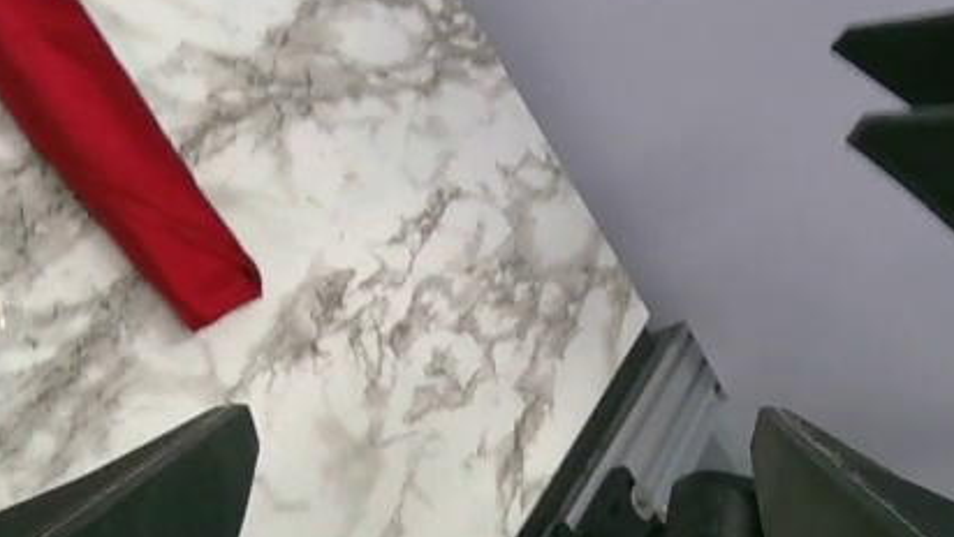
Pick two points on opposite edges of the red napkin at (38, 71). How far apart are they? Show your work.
True size ~ 5.5 cm
Edges: (2, 99), (95, 29)
Apparent size = sqrt((95 - 2)**2 + (99 - 29)**2) = 116 px
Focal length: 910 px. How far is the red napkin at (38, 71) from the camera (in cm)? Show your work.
Depth = focal length * true size / apparent size = 910 * 5.5 / 116 = 43.1 cm
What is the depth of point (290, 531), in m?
0.48
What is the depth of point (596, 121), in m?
0.81
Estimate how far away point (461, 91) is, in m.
0.73
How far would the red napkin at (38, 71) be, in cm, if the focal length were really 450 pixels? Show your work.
Depth = focal length * true size / apparent size = 450 * 5.5 / 116 = 21.3 cm
